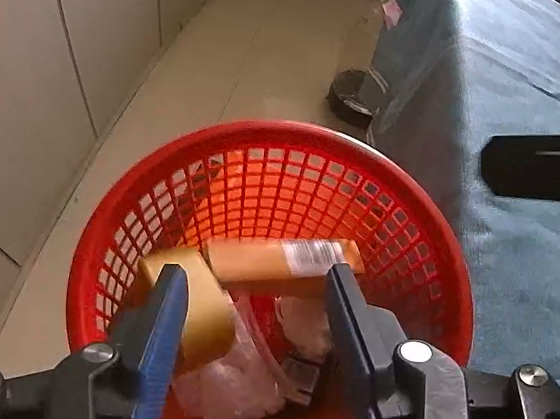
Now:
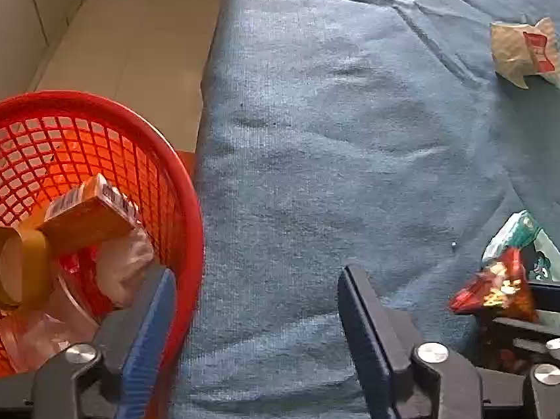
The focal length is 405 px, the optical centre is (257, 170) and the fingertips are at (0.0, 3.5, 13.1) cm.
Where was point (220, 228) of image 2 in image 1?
[481, 303]
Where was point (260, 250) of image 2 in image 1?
[506, 325]
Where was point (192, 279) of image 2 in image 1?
[465, 346]
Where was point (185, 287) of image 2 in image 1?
[459, 352]
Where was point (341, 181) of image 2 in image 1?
[555, 269]
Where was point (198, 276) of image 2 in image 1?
[469, 345]
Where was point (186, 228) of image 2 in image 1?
[454, 294]
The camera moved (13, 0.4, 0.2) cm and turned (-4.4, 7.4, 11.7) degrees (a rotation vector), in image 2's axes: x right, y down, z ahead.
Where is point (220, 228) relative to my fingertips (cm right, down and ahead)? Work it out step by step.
In image 1: (481, 303)
Lens distortion: too large to triangulate
Estimated depth ≈ 21.2 cm
Right of the camera = (x − centre x) × depth ÷ focal length = (220 − 257) × 21.2 ÷ 405 = -1.9 cm
Down from the camera = (y − centre y) × depth ÷ focal length = (228 − 170) × 21.2 ÷ 405 = 3.0 cm
From the fingertips = (right, down, depth) − fingertips = (-1.9, 3.0, 21.2) − (0.0, 3.5, 13.1) = (-1.9, -0.5, 8.1) cm
Between the fingers? no
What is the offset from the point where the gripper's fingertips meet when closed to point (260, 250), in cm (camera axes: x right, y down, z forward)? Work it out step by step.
In image 1: (506, 325)
Lens distortion: too large to triangulate
Estimated depth ≈ 20.9 cm
Right of the camera = (x − centre x) × depth ÷ focal length = (260 − 257) × 20.9 ÷ 405 = 0.2 cm
Down from the camera = (y − centre y) × depth ÷ focal length = (250 − 170) × 20.9 ÷ 405 = 4.1 cm
From the fingertips = (right, down, depth) − fingertips = (0.2, 4.1, 20.9) − (0.0, 3.5, 13.1) = (0.2, 0.6, 7.8) cm
Between the fingers? no
